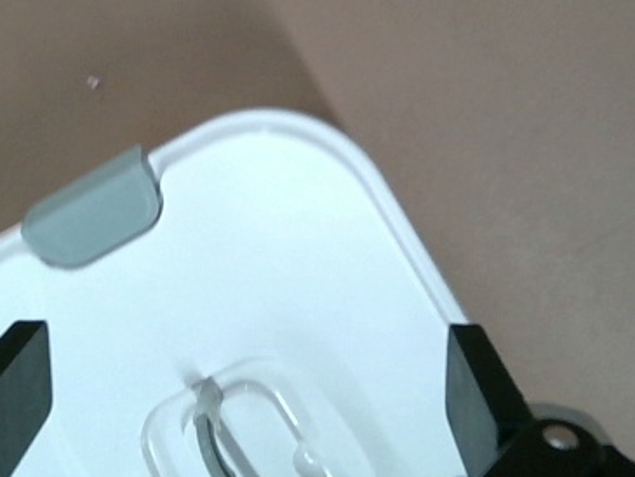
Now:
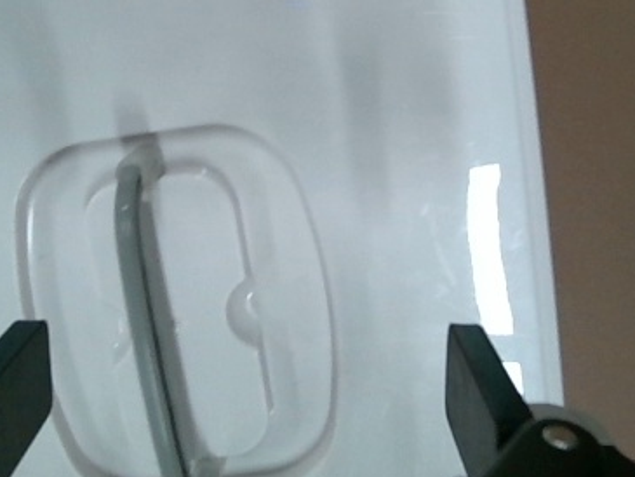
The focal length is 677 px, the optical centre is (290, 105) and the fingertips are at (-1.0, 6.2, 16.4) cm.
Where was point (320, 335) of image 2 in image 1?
[361, 458]
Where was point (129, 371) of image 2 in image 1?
out of view
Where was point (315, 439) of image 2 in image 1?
out of view
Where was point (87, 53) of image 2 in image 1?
[148, 347]
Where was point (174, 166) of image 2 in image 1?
[228, 390]
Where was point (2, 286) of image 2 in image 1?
out of view
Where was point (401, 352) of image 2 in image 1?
[415, 455]
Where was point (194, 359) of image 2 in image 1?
out of view
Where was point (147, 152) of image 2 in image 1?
[207, 389]
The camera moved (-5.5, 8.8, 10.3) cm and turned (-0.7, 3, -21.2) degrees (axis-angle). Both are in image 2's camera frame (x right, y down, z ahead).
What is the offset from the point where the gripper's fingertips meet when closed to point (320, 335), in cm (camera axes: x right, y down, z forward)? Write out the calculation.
In image 1: (361, 458)
Lens distortion: small
Corrected for the turn = (361, 458) rotated by (0.7, -3, 21.2) degrees = (196, 443)
Parallax in x = 196 - 320 = -124 px
Pixels from centre = 196 - 290 = -94 px
Depth = (focal length * move right - pixels from centre * move ahead) / parallax = (677 * (-5.5) - (-94) * 10.3) / (-124) = (-3723.5 - (-968.2)) / (-124) = -2755.3 / (-124) = 22.2 cm
Right of the camera = (x - centre x) * depth / focal length = (320 - 290) * 22.2 / 677 = 1.0 cm
Down from the camera = (y - centre y) * depth / focal length = (335 - 105) * 22.2 / 677 = 7.5 cm
From the fingertips = (right, down, depth) - fingertips = (1.0, 7.5, 22.2) - (-1.0, 6.2, 16.4) = (2.0, 1.3, 5.8) cm
Would closing now pinch that exact spot? no
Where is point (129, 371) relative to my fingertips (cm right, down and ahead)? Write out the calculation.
In image 1: out of view, so can't triangulate
Depth by eye: about 22.4 cm
Right of the camera = (x - centre x) * depth / focal length = (129 - 290) * 22.4 / 677 = -5.3 cm
Down from the camera = (y - centre y) * depth / focal length = (371 - 105) * 22.4 / 677 = 8.8 cm
From the fingertips = (right, down, depth) - fingertips = (-5.3, 8.8, 22.4) - (-1.0, 6.2, 16.4) = (-4.3, 2.6, 6.0) cm
Would closing now pinch that exact spot? no
